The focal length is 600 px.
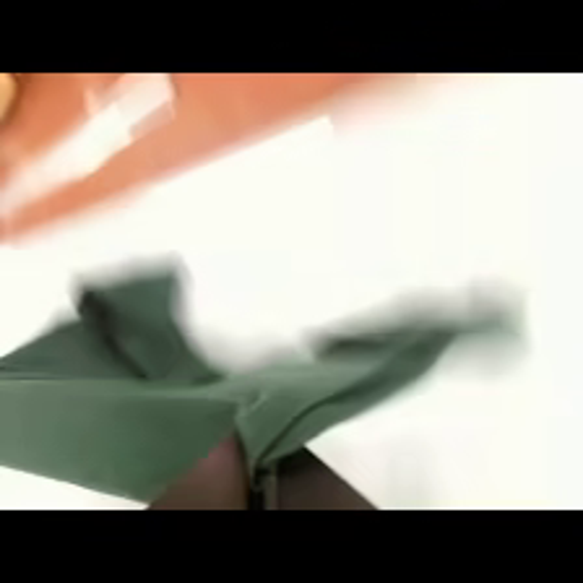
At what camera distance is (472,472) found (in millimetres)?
462

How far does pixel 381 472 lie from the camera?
505 millimetres

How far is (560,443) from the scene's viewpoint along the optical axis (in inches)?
17.03

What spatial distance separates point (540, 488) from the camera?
43.2 cm

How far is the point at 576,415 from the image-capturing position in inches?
17.00

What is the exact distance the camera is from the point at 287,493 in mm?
147

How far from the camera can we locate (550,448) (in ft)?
1.430
